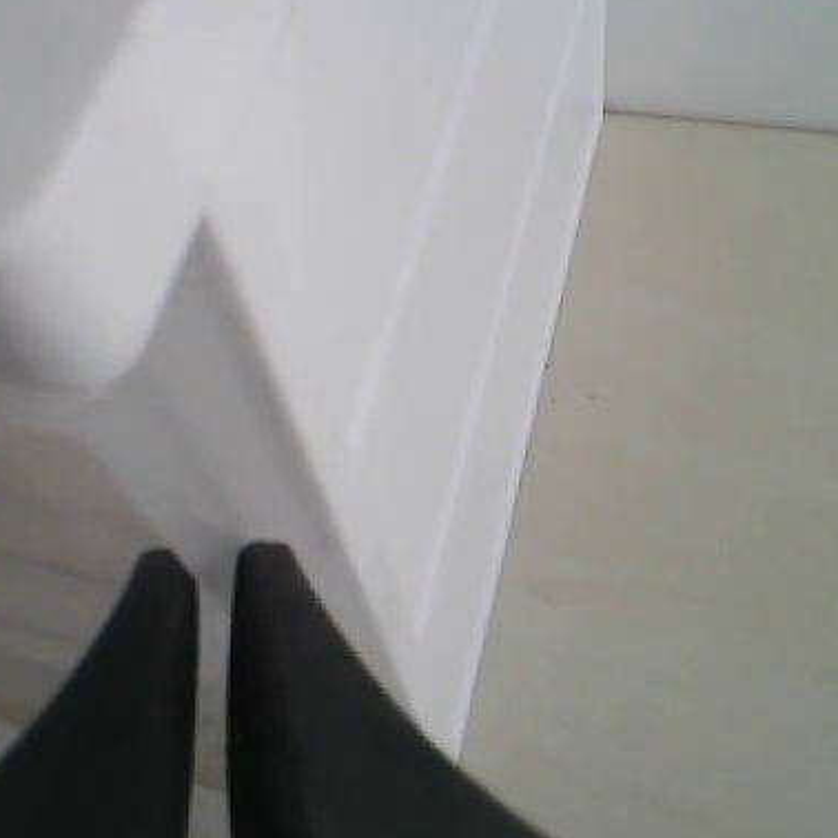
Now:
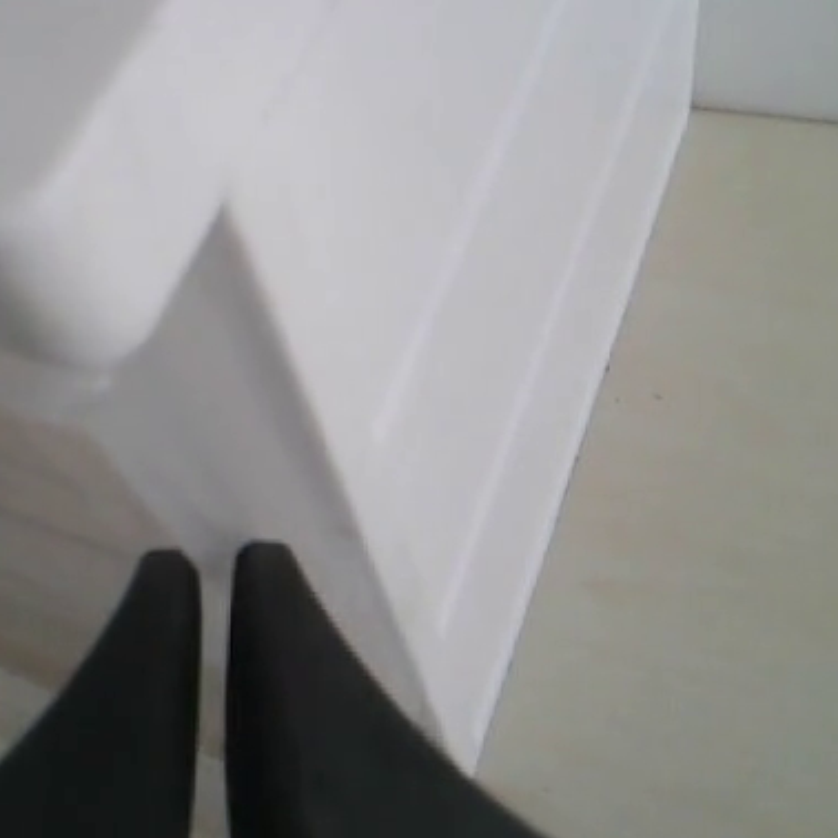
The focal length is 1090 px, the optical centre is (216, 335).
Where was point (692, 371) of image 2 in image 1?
[628, 370]
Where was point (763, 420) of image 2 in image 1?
[699, 414]
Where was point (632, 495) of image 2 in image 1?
[577, 496]
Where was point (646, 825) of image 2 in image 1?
[609, 825]
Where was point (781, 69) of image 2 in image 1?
[695, 71]
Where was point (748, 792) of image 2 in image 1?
[706, 784]
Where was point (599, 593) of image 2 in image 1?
[550, 595]
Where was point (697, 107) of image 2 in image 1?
[609, 110]
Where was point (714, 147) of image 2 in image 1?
[636, 150]
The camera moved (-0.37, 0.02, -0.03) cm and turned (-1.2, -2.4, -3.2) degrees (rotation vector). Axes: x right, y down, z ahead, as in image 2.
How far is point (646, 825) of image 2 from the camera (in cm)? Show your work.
Same point in image 1: (609, 825)
Lens distortion: small
Corrected for the turn = (609, 825) rotated by (1.2, 2.4, 3.2) degrees = (630, 828)
Shift in x = 630 − 646 = -16 px
Pixels from centre = 630 − 216 = 414 px
Depth = (focal length × move right − pixels from centre × move ahead) ÷ shift = (1090 × (-0.37) − 414 × (-0.03)) ÷ (-16) = (-403.3 − (-12.42)) ÷ (-16) = -390.88 ÷ (-16) = 24.4 cm
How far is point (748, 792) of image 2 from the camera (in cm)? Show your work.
Same point in image 1: (706, 784)
Lens distortion: small
Corrected for the turn = (706, 784) rotated by (1.2, 2.4, 3.2) degrees = (732, 794)
Shift in x = 732 − 748 = -16 px
Pixels from centre = 732 − 216 = 516 px
Depth = (focal length × move right − pixels from centre × move ahead) ÷ shift = (1090 × (-0.37) − 516 × (-0.03)) ÷ (-16) = (-403.3 − (-15.48)) ÷ (-16) = -387.82 ÷ (-16) = 24.2 cm
